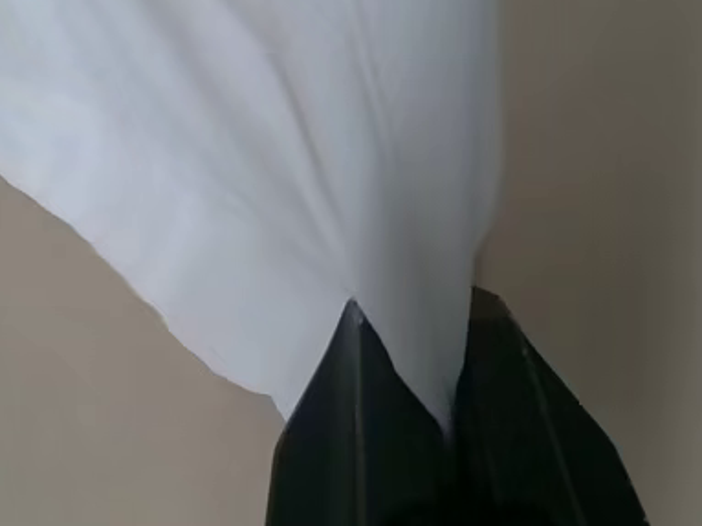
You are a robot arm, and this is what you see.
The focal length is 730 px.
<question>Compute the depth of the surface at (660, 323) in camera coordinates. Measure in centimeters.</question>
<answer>12.0 cm.</answer>
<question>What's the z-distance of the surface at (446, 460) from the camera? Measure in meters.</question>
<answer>0.066 m.</answer>
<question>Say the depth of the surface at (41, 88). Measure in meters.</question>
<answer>0.165 m.</answer>
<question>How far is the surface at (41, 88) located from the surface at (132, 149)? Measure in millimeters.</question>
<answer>36 mm.</answer>
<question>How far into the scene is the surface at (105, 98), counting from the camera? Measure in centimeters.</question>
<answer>15.5 cm.</answer>
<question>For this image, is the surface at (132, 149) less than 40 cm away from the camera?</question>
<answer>Yes.</answer>
